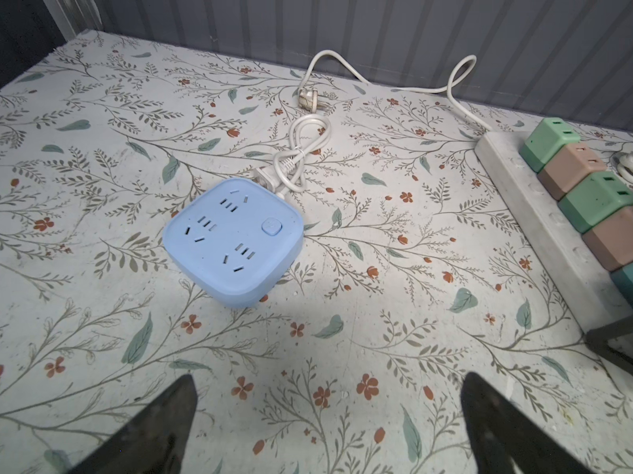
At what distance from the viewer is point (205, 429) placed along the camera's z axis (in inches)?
7.12

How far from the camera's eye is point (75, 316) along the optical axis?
0.212 m

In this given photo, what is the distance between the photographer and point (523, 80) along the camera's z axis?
0.457 metres

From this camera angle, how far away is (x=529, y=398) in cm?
20.7

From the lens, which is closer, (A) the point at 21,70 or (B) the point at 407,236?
(B) the point at 407,236

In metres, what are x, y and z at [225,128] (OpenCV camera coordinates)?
(-0.115, -0.130, 0.347)

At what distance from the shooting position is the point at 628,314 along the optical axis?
0.736 ft

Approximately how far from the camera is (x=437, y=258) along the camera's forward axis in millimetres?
271

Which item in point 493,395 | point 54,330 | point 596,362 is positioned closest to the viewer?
point 493,395

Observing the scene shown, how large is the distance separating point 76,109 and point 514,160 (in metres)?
0.539

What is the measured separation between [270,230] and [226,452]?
149 millimetres

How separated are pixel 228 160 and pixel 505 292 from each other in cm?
32.6

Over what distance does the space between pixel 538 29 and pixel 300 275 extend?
20.33 inches

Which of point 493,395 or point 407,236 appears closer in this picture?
point 493,395

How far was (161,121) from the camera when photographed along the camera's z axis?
0.341 m

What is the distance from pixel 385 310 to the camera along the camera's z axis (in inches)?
9.30

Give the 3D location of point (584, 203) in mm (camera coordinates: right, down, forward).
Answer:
(276, -32, 261)
